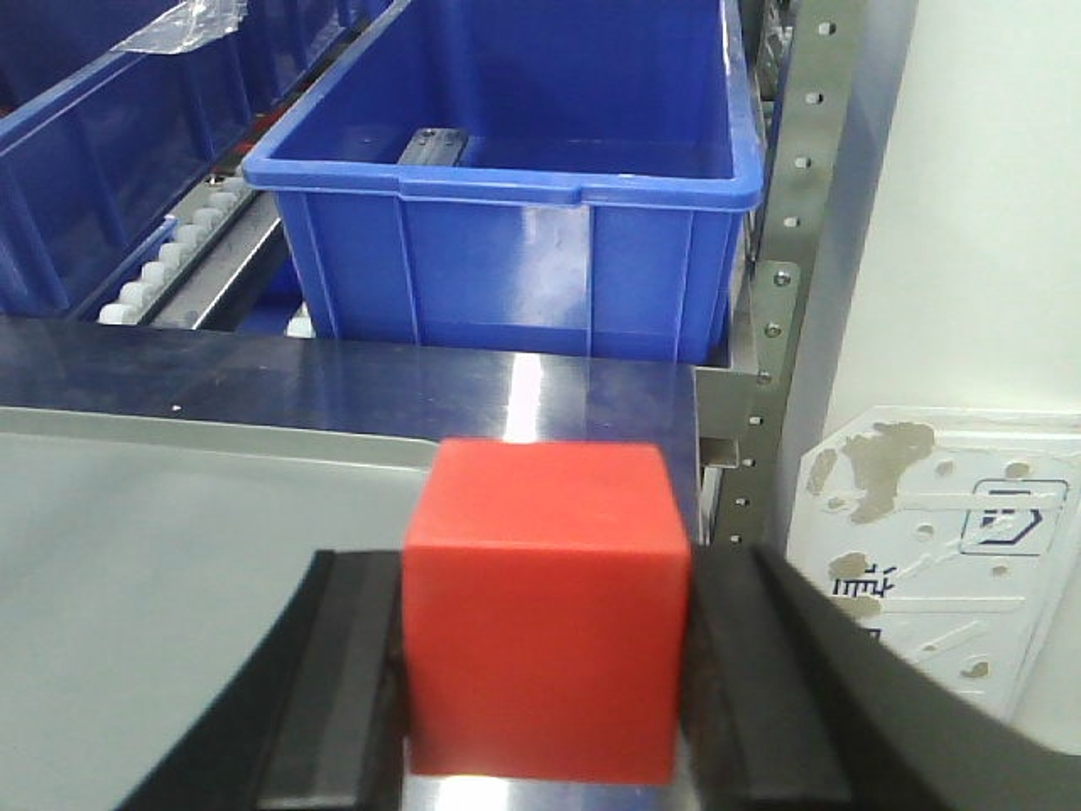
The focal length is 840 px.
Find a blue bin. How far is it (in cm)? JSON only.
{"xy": [580, 232], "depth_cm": 56.1}
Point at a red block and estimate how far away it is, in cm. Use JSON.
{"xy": [546, 573], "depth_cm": 9.9}
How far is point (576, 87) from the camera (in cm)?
92.0
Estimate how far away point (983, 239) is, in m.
0.741
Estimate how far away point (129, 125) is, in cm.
77.2
